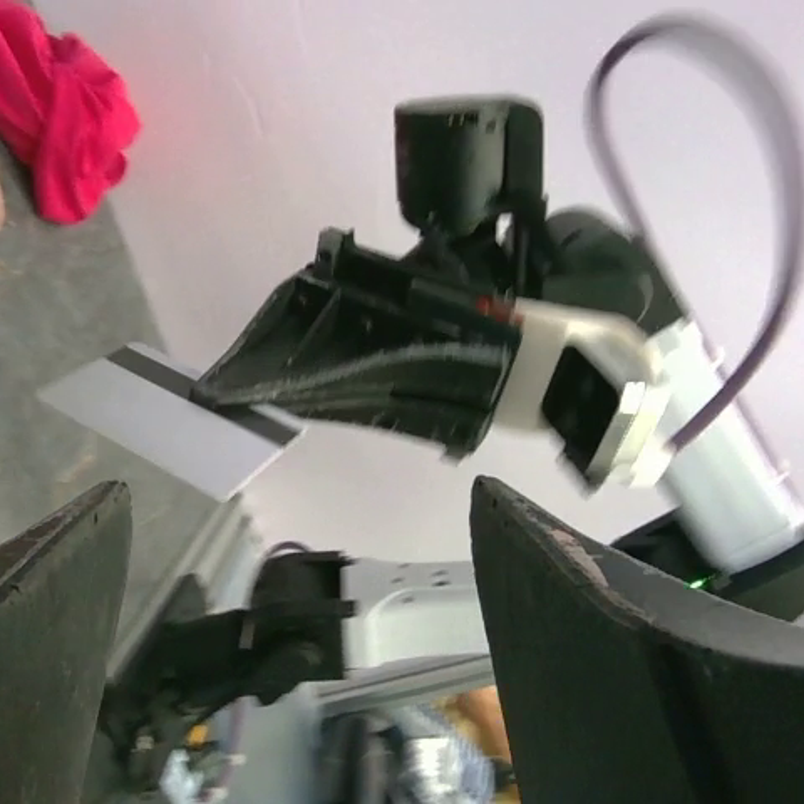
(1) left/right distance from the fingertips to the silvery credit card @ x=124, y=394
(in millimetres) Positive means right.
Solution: -64
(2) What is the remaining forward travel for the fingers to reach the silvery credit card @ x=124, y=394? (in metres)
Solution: 0.092
